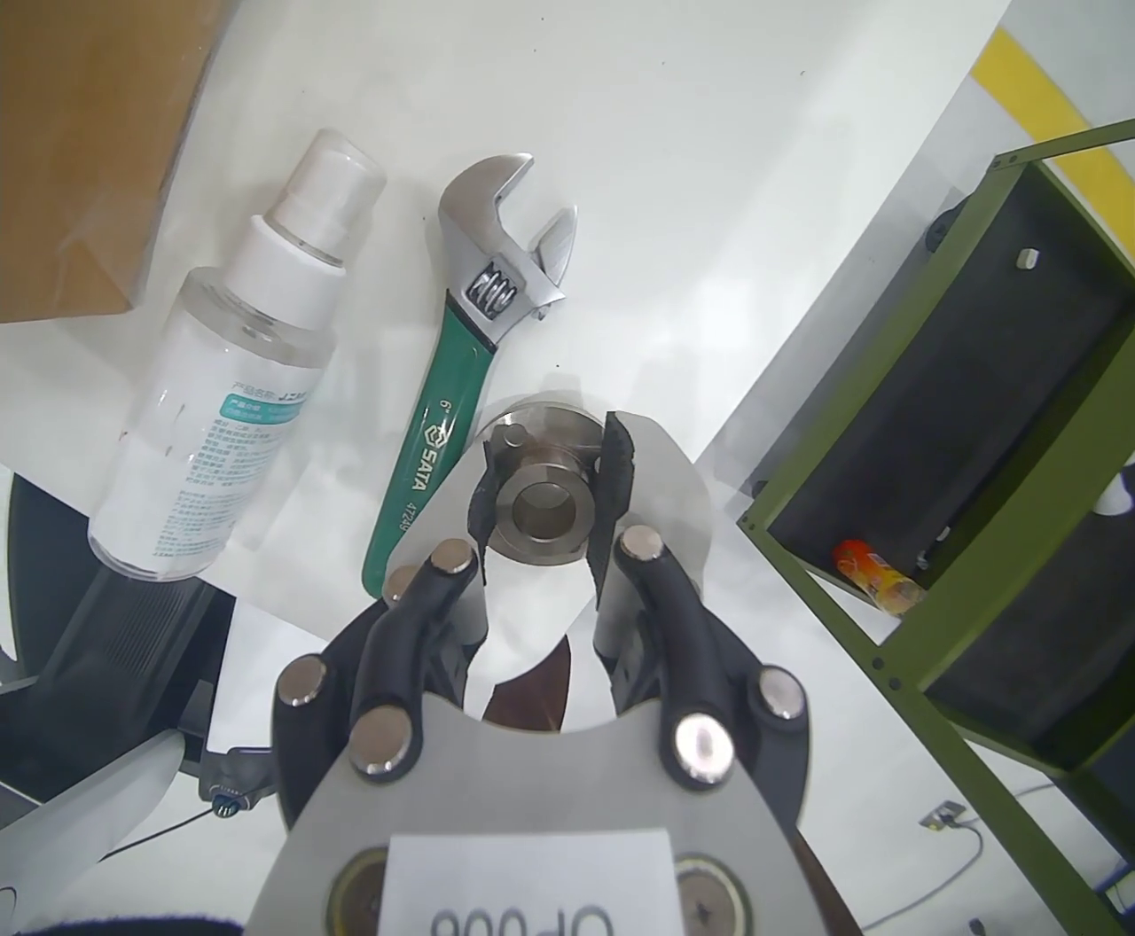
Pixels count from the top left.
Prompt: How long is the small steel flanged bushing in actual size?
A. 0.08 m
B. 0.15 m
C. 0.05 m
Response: C

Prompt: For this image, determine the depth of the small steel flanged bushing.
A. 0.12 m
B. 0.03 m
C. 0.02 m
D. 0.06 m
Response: A

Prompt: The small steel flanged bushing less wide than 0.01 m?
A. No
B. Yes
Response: A

